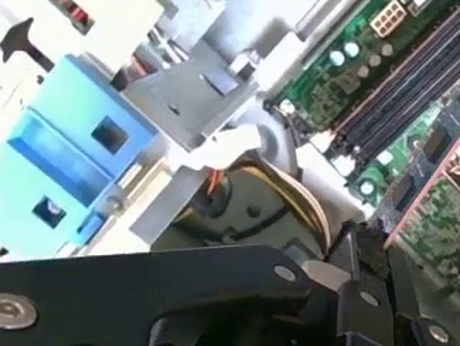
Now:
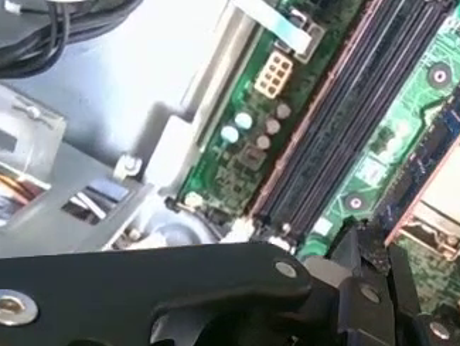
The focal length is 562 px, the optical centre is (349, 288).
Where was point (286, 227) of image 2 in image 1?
[357, 149]
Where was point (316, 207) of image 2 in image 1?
[384, 140]
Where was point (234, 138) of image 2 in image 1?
[339, 61]
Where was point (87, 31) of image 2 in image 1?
out of view
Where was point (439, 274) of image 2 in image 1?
out of view
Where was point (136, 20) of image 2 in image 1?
out of view
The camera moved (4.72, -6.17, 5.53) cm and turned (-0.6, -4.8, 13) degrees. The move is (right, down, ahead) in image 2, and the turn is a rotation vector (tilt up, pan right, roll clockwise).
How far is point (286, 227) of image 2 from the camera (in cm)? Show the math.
Match in image 1: (357, 149)
Lens distortion: small
Corrected for the turn = (357, 149) rotated by (0.6, 4.8, -13) degrees = (372, 139)
Parallax in y = 139 - 227 = -88 px
Pixels from centre = 139 - 288 = -149 px
Depth = (focal length * move down - pixels from centre * move ahead) / parallax = (562 * (-6.17) - (-149) * 5.53) / (-88) = (-3467.54 - (-823.97)) / (-88) = -2643.57 / (-88) = 30.0 cm
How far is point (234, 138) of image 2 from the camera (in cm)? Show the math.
Match in image 1: (339, 61)
Lens distortion: small
Corrected for the turn = (339, 61) rotated by (0.6, 4.8, -13) degrees = (334, 57)
Parallax in x = 334 - 234 = 100 px
Pixels from centre = 334 - 349 = -15 px
Depth = (focal length * move right - pixels from centre * move ahead) / parallax = (562 * 4.72 - (-15) * 5.53) / 100 = (2652.64 - (-82.95)) / 100 = 2735.59 / 100 = 27.4 cm
